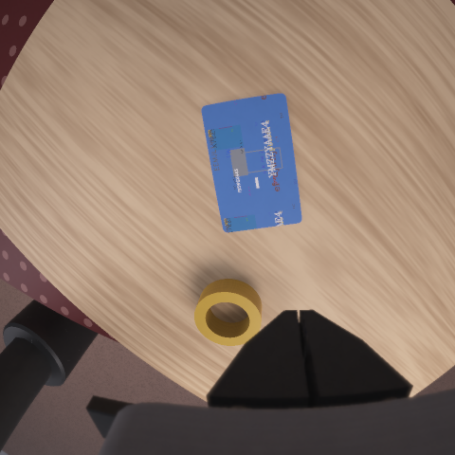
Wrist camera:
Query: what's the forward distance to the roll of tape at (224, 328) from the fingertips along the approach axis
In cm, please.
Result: Looks like 9.3 centimetres.
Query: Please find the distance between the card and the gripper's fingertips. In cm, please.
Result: 11.3 centimetres away.
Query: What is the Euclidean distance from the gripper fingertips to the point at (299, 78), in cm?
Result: Looks like 14.5 centimetres.
